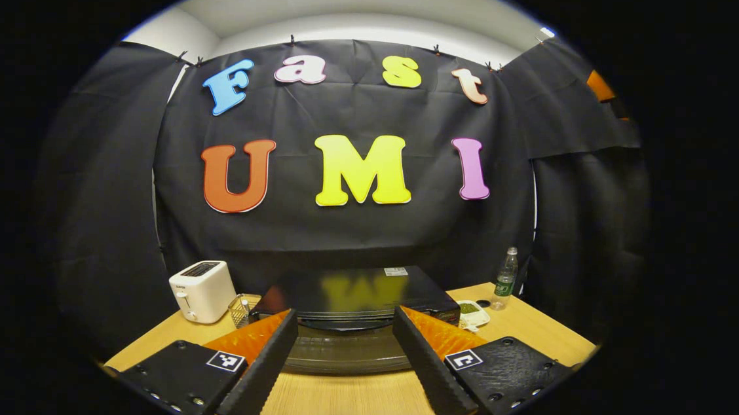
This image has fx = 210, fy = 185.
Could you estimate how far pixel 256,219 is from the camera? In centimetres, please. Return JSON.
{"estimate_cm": 62.6}
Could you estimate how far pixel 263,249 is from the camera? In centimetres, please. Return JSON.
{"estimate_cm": 62.1}
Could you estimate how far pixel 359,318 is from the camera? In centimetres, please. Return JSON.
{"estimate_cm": 24.2}
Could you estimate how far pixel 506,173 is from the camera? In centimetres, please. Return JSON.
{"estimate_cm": 79.7}
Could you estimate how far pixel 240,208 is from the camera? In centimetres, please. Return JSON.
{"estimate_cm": 61.9}
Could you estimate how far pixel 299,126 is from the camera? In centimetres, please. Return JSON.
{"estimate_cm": 67.6}
